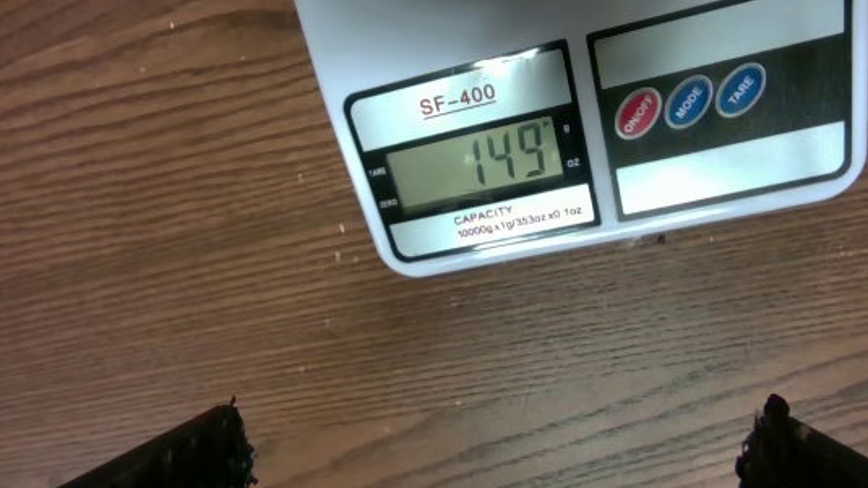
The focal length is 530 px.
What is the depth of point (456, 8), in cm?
14.4
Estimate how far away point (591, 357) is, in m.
0.196
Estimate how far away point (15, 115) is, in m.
0.192
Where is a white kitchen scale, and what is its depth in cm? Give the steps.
Pixel: (472, 57)
Endpoints: (330, 118), (867, 118)
Apparent size = 867 − 330 = 537 px
Actual size ≈ 15.6 cm
Distance = focal length × actual size ÷ apparent size = 530 × 15.6 ÷ 537 = 15.4 cm
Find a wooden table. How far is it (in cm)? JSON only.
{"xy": [150, 203], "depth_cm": 19.6}
